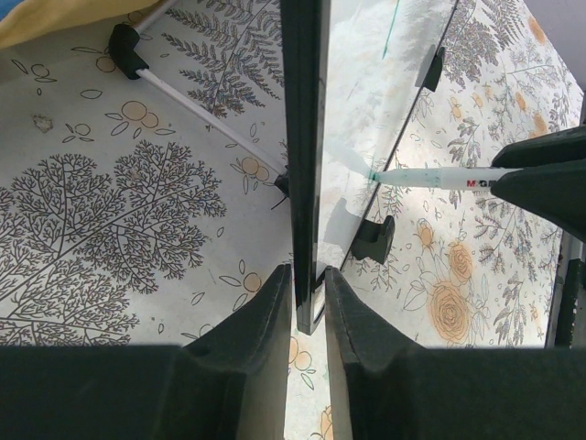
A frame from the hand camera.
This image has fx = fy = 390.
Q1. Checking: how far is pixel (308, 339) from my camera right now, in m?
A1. Around 0.198 meters.

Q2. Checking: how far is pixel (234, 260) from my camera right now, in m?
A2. Around 0.189 meters.

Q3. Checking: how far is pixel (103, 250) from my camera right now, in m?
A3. Around 0.161 meters.

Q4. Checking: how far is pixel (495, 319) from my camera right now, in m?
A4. Around 0.284 meters.

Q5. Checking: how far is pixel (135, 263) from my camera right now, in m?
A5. Around 0.166 meters.

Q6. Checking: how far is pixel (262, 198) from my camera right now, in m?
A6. Around 0.207 meters.

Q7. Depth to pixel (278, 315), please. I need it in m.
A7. Around 0.096 meters.

